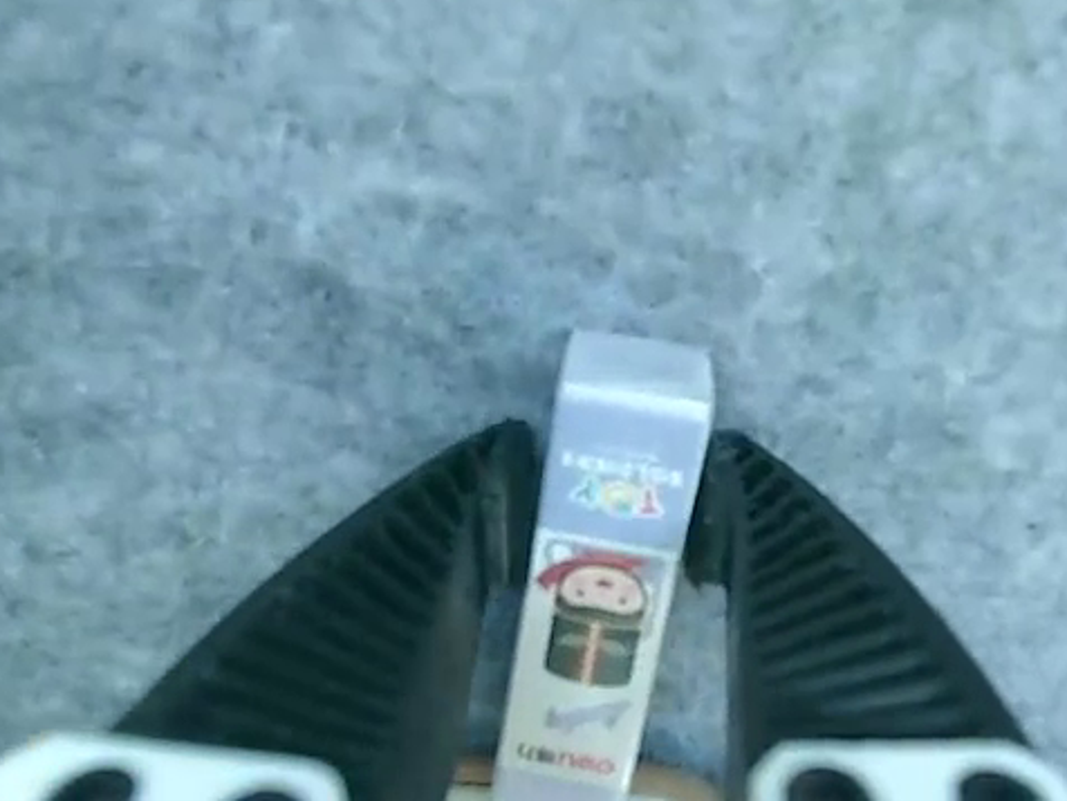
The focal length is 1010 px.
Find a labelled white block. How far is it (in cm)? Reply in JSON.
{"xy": [622, 400], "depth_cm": 9.8}
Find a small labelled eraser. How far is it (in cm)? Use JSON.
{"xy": [601, 624], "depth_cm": 10.7}
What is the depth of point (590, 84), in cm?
10.4
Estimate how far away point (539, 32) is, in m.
0.103
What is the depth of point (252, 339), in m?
0.115
